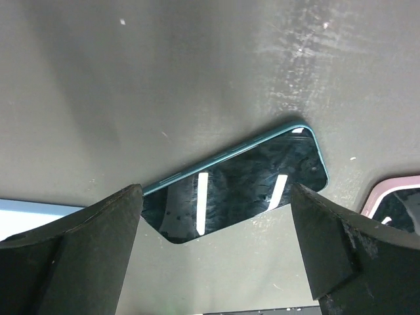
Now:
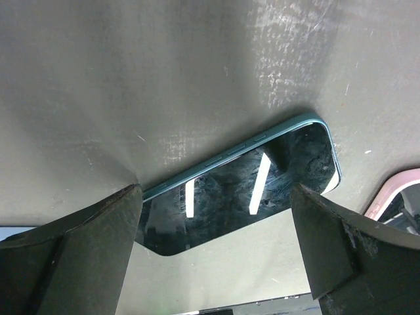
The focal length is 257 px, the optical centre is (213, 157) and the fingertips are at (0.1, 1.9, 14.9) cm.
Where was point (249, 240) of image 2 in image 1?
[251, 236]
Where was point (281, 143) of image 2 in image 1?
[275, 143]
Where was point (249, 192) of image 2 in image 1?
[249, 186]
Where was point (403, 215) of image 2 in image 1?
[392, 220]
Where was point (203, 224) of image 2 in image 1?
[210, 213]
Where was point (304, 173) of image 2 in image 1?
[296, 172]
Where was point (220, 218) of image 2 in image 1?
[225, 209]
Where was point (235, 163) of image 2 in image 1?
[238, 158]
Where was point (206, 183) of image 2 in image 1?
[214, 174]
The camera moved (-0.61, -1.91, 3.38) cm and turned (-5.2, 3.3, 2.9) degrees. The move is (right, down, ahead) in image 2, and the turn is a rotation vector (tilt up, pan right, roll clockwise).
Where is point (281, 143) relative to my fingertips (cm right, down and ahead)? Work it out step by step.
Match in image 1: (275, 143)
Lens distortion: small
Without the rotation = (275, 143) rotated by (5.2, -3.3, -2.9) degrees = (259, 117)
Parallax in y = 117 - 143 = -26 px
Pixels from centre = 117 - 157 = -40 px
Depth = (focal length × move down - pixels from centre × move ahead) / parallax = (257 × (-1.91) - (-40) × 3.38) / (-26) = (-490.87 - (-135.2)) / (-26) = -355.67 / (-26) = 13.7 cm
Right of the camera = (x - centre x) × depth / focal length = (281 - 213) × 13.7 / 257 = 3.6 cm
Down from the camera = (y - centre y) × depth / focal length = (143 - 157) × 13.7 / 257 = -0.7 cm
From the fingertips = (right, down, depth) - fingertips = (3.6, -0.7, 13.7) - (0.1, 1.9, 14.9) = (3.5, -2.6, -1.2) cm
Would the fingertips close on that exact spot? no
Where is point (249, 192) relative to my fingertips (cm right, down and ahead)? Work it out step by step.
Match in image 1: (249, 186)
Lens distortion: small
Without the rotation = (249, 186) rotated by (5.2, -3.3, -2.9) degrees = (235, 161)
Parallax in y = 161 - 192 = -31 px
Pixels from centre = 161 - 157 = 4 px
Depth = (focal length × move down - pixels from centre × move ahead) / parallax = (257 × (-1.91) - 4 × 3.38) / (-31) = (-490.87 - 13.52) / (-31) = -504.39 / (-31) = 16.3 cm
Right of the camera = (x - centre x) × depth / focal length = (249 - 213) × 16.3 / 257 = 2.3 cm
Down from the camera = (y - centre y) × depth / focal length = (192 - 157) × 16.3 / 257 = 2.2 cm
From the fingertips = (right, down, depth) - fingertips = (2.3, 2.2, 16.3) - (0.1, 1.9, 14.9) = (2.2, 0.3, 1.4) cm
Would the fingertips close on that exact spot? maybe
